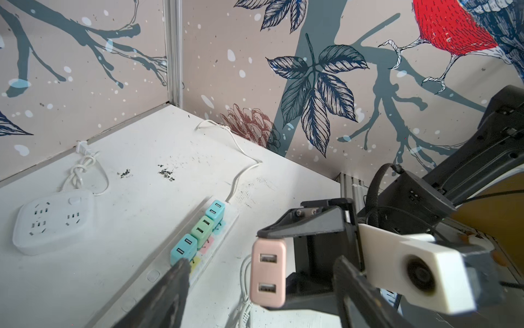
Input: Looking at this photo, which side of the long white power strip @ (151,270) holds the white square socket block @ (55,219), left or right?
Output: left
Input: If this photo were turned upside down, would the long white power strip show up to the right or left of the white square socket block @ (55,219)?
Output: left
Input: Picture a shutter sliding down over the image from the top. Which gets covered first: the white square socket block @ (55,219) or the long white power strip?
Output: the white square socket block
